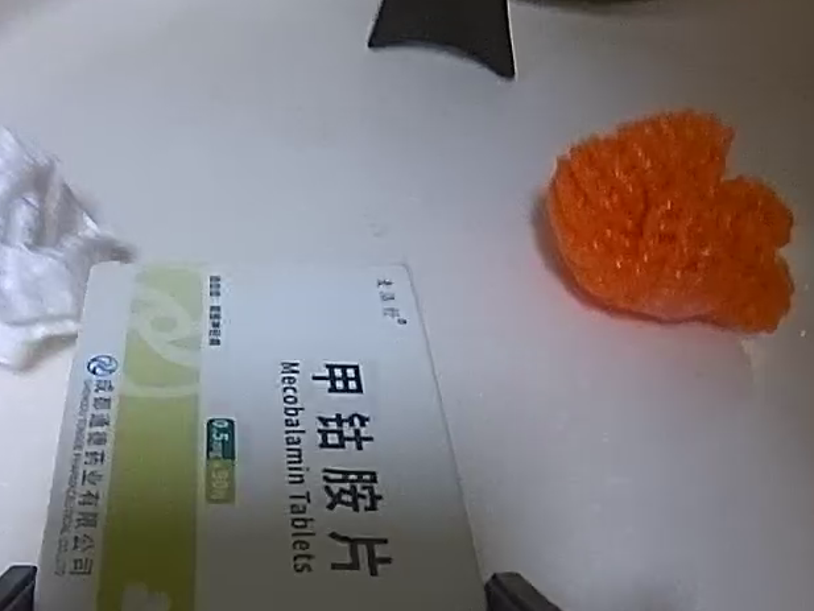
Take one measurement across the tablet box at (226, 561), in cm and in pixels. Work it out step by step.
Actual span ≈ 6.6 cm
Endpoints: (38, 566), (478, 556)
Apparent span = √((478 - 38)² + (566 - 556)²) = 440 px
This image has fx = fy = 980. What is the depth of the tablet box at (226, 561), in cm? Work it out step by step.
Distance from the camera = focal length · actual span / apparent span = 980 · 6.6 / 440 = 14.7 cm
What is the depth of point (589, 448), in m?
0.22
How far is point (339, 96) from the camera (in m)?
0.34
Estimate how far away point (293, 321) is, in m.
0.19
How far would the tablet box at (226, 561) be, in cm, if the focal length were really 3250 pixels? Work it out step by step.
Distance from the camera = focal length · actual span / apparent span = 3250 · 6.6 / 440 = 48.8 cm
